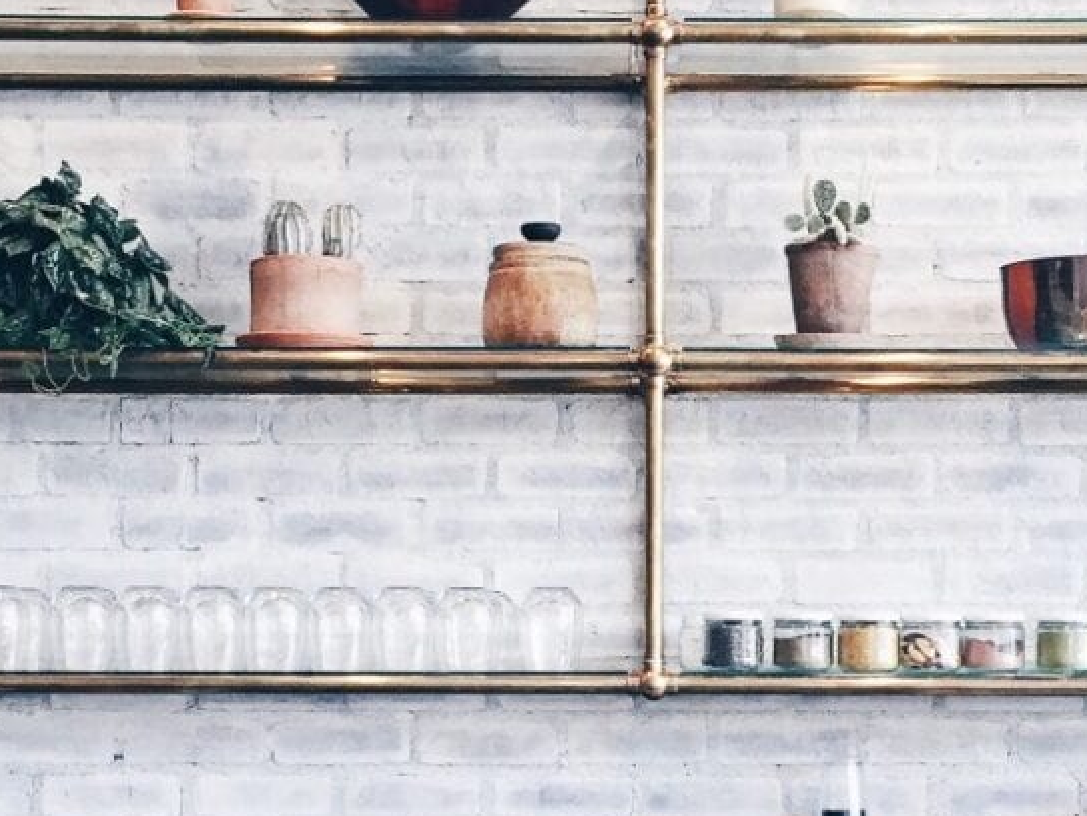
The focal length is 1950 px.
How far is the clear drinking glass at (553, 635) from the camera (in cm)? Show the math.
Opposite edges: (549, 589), (549, 672)
Real size ≈ 13.3 cm
Apparent size = 672 - 589 = 83 px
Distance from the camera = focal length × real size / apparent size = 1950 × 13.3 / 83 = 312.5 cm
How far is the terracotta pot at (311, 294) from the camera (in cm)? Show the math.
Opposite edges: (248, 300), (363, 300)
Real size ≈ 17.5 cm
Apparent size = 363 - 248 = 115 px
Distance from the camera = focal length × real size / apparent size = 1950 × 17.5 / 115 = 296.7 cm
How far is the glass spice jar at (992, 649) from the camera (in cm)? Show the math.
Opposite edges: (958, 646), (1026, 646)
Real size ≈ 10.5 cm
Apparent size = 1026 - 958 = 68 px
Distance from the camera = focal length × real size / apparent size = 1950 × 10.5 / 68 = 301.1 cm
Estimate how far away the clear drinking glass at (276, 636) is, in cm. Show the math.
Opposite edges: (276, 589), (276, 673)
Real size ≈ 13.2 cm
Apparent size = 673 - 589 = 84 px
Distance from the camera = focal length × real size / apparent size = 1950 × 13.2 / 84 = 306.4 cm
